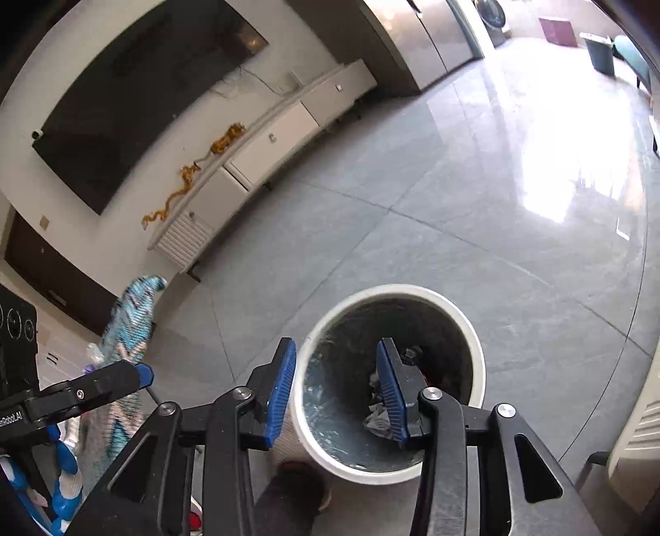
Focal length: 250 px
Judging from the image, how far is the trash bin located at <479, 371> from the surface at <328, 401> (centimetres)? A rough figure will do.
22 centimeters
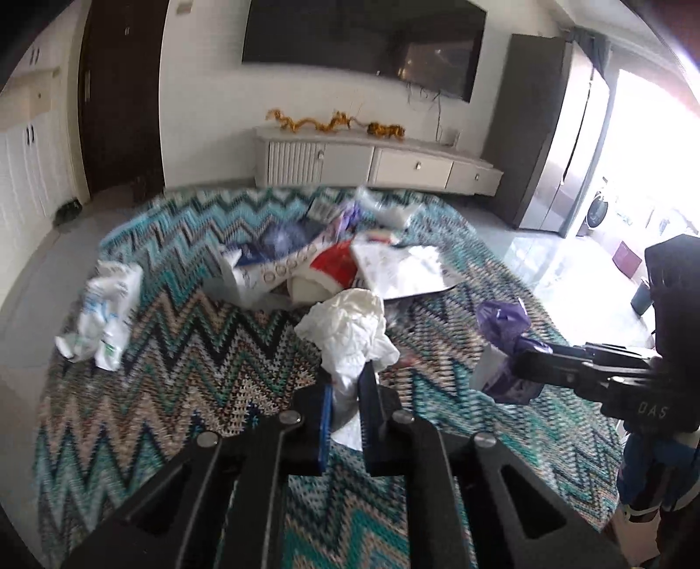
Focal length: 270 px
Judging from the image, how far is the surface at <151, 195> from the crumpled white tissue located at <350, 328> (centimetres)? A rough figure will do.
182 centimeters
